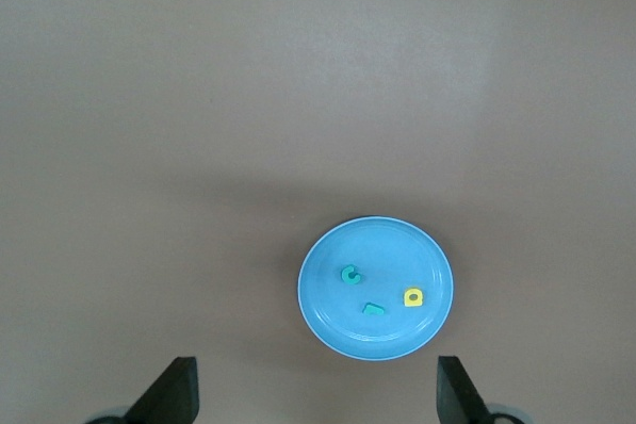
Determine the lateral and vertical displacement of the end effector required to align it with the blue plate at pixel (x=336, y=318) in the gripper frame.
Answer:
Left by 0.001 meters / down by 0.115 meters.
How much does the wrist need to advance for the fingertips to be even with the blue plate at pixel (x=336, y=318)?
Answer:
0.378 meters.
